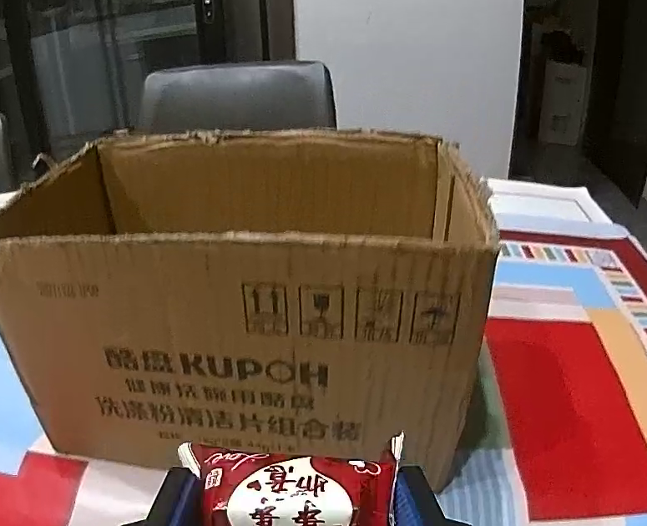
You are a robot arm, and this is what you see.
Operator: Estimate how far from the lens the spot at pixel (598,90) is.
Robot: 9.5ft
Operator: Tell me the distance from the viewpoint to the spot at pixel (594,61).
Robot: 9.3ft
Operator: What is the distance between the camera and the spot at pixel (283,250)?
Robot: 0.6ft
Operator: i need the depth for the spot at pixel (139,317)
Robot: 0.7ft
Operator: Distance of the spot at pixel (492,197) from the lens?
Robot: 2.0ft
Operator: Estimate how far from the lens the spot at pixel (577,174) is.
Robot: 9.1ft
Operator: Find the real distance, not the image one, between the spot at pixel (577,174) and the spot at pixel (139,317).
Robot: 10.1ft
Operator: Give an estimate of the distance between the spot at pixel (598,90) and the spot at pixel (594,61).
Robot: 0.6ft
